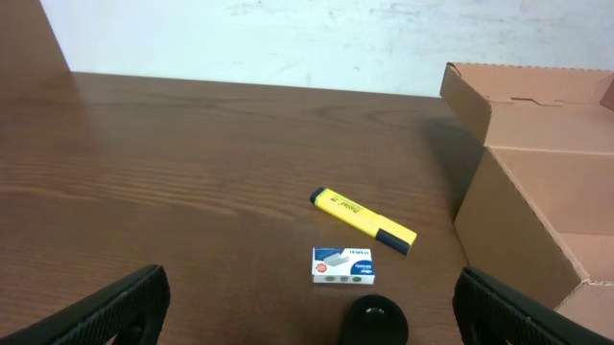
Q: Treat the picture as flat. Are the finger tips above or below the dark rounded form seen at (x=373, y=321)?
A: above
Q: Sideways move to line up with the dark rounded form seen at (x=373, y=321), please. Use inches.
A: 1.9 right
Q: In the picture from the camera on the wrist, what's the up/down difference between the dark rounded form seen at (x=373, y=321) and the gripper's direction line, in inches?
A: 5.0 down
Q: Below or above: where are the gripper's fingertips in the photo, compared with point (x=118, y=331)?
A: above
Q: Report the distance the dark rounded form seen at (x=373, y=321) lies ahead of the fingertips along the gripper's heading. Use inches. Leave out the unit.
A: 3.4
